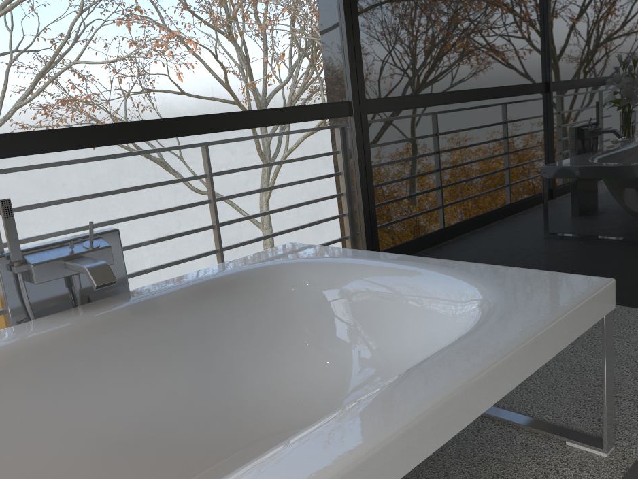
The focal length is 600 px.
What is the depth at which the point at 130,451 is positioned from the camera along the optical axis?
5.75 ft

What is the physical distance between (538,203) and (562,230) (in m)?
0.18

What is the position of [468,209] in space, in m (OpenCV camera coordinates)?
(0.82, -0.16, 3.29)

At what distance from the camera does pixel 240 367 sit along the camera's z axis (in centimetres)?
207

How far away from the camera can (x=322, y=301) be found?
2.15 meters

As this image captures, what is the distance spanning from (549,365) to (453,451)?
697 mm

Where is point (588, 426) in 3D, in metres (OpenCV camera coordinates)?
(0.83, 0.58, 1.86)

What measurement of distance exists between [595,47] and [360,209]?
1618 mm

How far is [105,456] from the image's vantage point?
171cm

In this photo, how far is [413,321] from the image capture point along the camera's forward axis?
6.27 feet

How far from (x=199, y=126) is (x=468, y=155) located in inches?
55.6

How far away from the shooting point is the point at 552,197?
294 cm

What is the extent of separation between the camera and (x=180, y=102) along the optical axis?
4.51 m

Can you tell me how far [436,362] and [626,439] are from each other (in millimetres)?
912

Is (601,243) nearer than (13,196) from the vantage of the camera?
Yes

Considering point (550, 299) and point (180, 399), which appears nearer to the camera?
point (550, 299)

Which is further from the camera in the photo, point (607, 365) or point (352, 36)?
point (352, 36)

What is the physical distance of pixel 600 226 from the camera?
2.81m

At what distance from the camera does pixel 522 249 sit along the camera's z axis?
123 inches

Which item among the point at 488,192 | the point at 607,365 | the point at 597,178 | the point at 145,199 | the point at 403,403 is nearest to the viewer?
the point at 403,403

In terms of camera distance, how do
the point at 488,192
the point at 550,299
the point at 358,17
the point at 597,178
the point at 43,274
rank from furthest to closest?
the point at 358,17, the point at 488,192, the point at 597,178, the point at 43,274, the point at 550,299

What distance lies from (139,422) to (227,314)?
1.53 feet

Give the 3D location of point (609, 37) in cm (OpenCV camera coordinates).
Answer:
(126, -88, 260)
